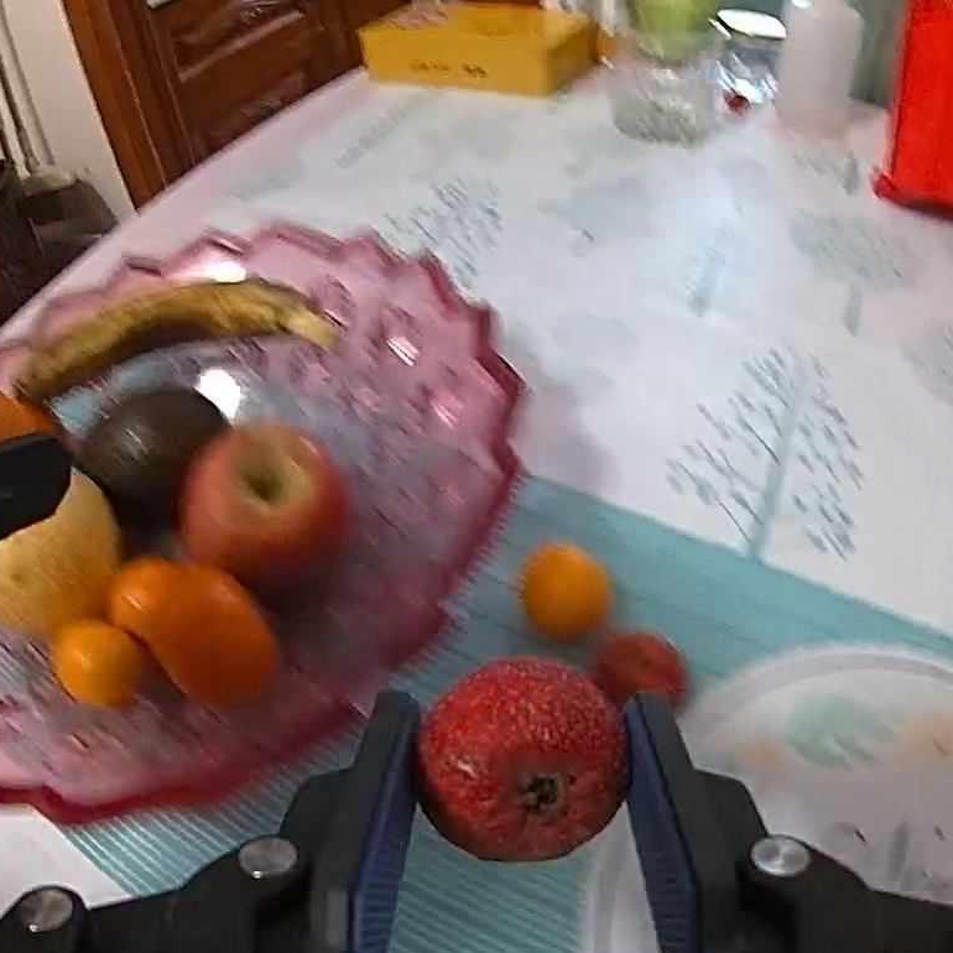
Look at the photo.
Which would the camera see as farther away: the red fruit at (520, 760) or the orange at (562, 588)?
orange
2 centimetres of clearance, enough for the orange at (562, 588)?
No.
